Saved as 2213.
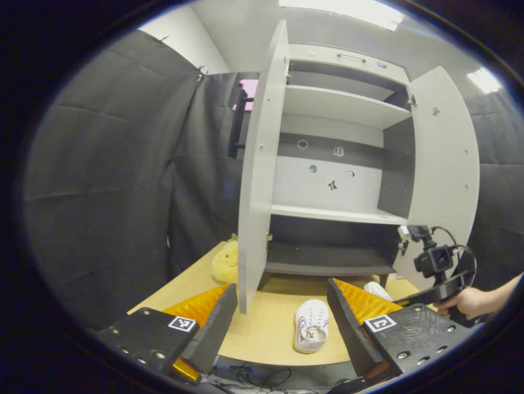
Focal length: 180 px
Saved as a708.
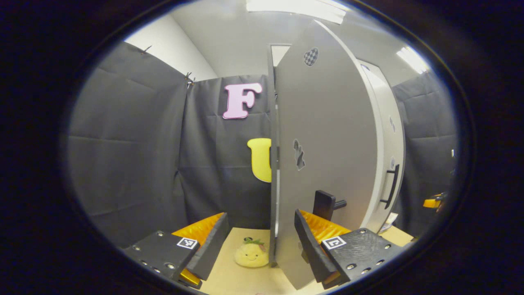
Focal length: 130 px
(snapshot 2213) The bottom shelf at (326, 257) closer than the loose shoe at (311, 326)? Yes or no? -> No.
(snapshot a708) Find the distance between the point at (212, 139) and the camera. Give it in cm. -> 89.7
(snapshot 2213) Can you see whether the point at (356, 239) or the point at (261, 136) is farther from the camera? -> point at (356, 239)
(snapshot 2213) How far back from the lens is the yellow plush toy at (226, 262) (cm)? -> 57.0
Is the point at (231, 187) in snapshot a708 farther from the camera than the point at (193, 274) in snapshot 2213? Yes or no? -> Yes.
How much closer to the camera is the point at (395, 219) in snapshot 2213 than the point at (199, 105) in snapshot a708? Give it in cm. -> 46.2
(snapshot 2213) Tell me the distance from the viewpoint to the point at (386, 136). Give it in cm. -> 64.3
